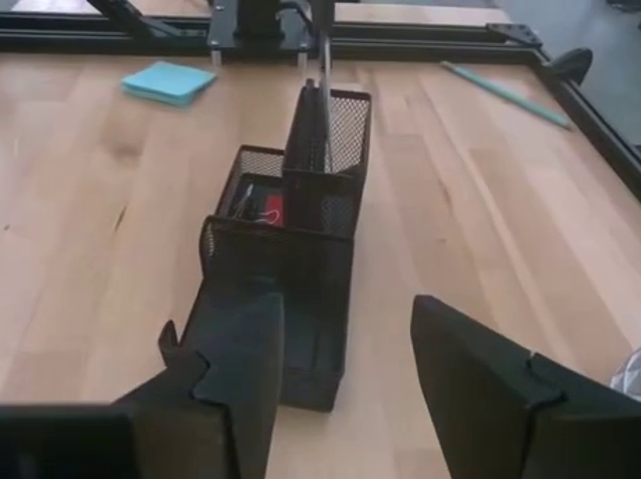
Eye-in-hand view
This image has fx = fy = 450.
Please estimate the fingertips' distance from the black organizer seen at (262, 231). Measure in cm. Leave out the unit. 17.5
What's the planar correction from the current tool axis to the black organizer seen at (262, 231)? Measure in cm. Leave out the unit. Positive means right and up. [-4.0, -3.1]
